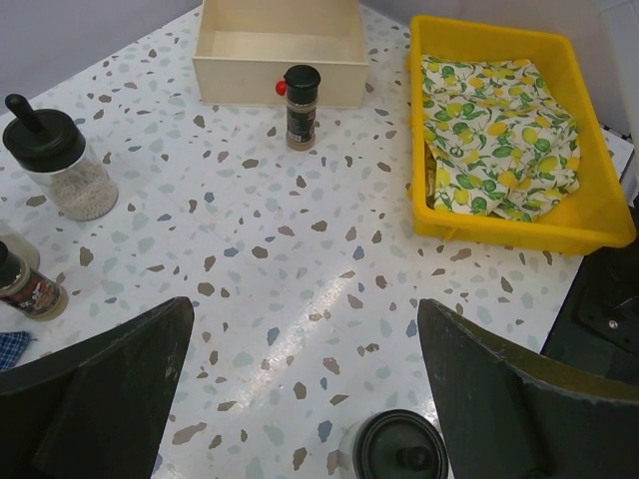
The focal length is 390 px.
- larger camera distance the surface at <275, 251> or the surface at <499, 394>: The surface at <275, 251>.
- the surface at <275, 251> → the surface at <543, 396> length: 39.0 cm.
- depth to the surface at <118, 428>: 9.3 cm.
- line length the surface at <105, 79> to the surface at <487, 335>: 63.4 cm.
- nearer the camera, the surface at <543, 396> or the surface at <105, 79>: The surface at <543, 396>.
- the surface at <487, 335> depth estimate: 10.3 cm.
